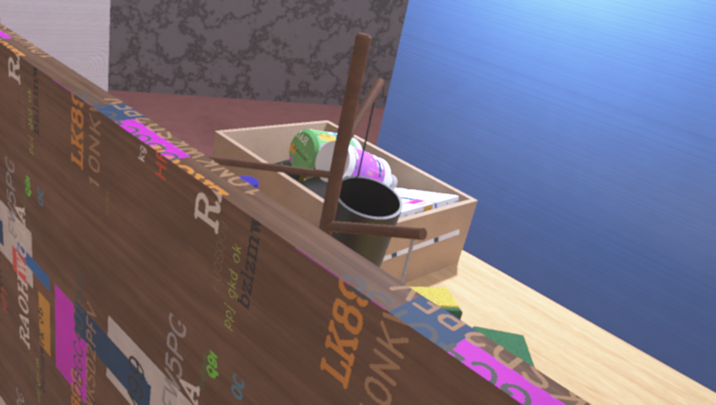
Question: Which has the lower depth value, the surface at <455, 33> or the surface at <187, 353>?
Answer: the surface at <187, 353>

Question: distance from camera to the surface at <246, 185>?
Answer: 28.9cm

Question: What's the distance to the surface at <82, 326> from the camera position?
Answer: 41.4cm

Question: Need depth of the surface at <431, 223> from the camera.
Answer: 92.4cm

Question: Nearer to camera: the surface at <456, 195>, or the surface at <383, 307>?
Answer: the surface at <383, 307>

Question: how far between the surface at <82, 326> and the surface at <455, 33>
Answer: 113.0cm

